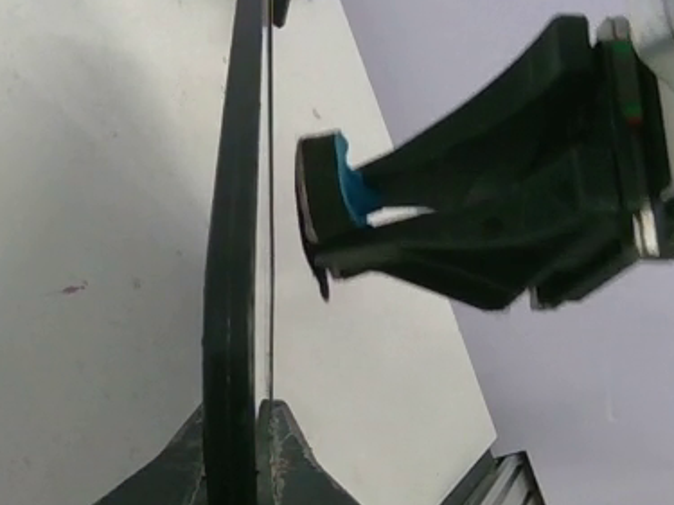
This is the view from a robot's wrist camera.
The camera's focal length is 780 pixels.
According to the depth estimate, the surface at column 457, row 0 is eighty centimetres from the camera.
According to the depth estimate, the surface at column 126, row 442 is thirty centimetres from the camera.
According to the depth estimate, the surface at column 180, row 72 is forty-six centimetres from the camera.
